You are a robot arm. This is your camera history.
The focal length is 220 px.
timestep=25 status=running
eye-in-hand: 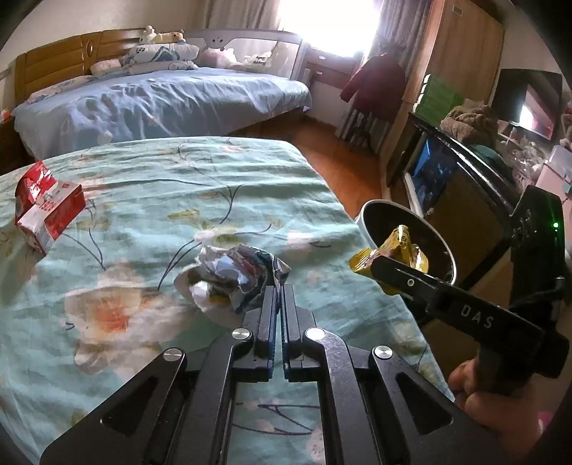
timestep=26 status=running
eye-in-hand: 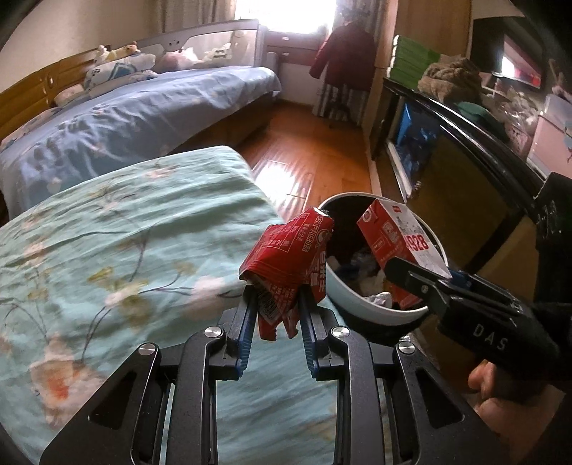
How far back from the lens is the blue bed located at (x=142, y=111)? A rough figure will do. 49 centimeters
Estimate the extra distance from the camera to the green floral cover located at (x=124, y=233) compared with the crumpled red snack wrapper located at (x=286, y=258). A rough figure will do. 9 centimeters
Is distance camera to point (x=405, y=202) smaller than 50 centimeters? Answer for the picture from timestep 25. no
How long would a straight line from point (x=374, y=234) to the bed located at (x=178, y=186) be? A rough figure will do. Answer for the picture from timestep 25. 35 centimeters
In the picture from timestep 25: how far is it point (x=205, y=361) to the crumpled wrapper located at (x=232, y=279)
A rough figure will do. 6 centimeters
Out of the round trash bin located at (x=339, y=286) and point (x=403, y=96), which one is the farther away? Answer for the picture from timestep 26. point (x=403, y=96)
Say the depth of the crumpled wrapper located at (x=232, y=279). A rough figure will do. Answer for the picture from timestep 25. 12 centimeters
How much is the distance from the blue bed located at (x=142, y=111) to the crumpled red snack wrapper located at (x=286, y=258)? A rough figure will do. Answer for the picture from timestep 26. 67 centimeters
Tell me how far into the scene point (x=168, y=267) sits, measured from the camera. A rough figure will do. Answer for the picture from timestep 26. 18 centimeters
